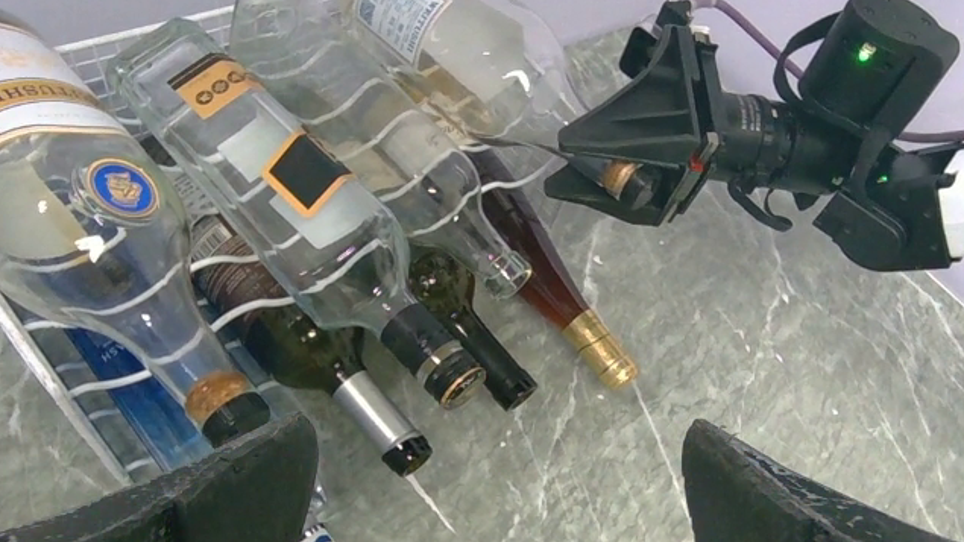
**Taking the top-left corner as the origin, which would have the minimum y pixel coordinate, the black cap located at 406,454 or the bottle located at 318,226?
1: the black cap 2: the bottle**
2

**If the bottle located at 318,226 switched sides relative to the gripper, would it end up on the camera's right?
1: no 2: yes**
2

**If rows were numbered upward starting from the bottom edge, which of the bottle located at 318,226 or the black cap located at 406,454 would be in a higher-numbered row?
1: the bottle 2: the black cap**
1

